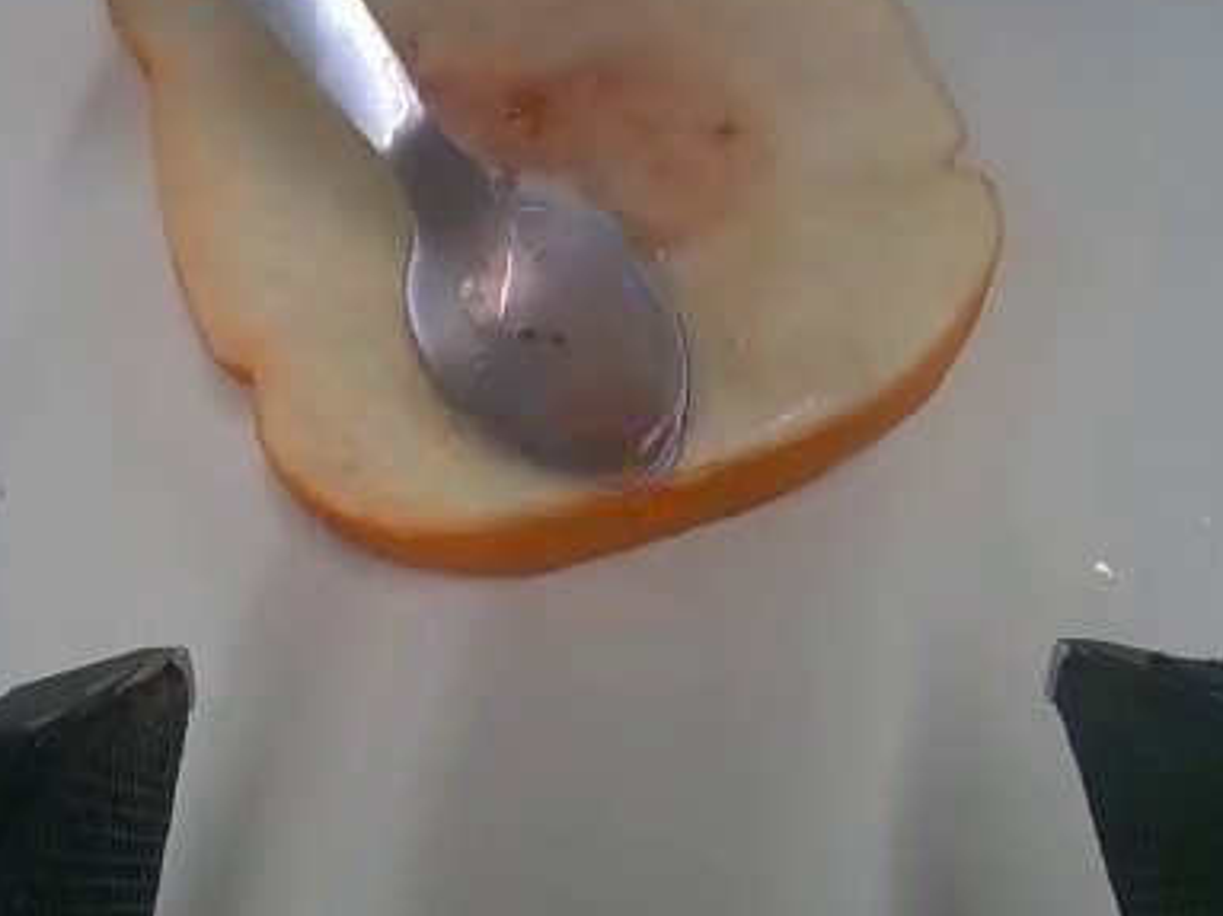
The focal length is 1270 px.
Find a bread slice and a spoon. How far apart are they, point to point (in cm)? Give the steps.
Bread slice: pixel (624, 1), depth ≈ 17.5 cm
Spoon: pixel (544, 343), depth ≈ 14.8 cm
Difference in the image plane ≈ 5.4 cm
Depth difference = 17.5 - 14.8 = 2.7 cm
Straight-line distance = sqrt(difference in the image plane^2 + depth difference^2) = sqrt(5.4^2 + 2.7^2) = 6.0 cm
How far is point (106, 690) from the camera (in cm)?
8.6
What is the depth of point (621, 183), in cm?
16.1
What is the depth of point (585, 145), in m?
0.165
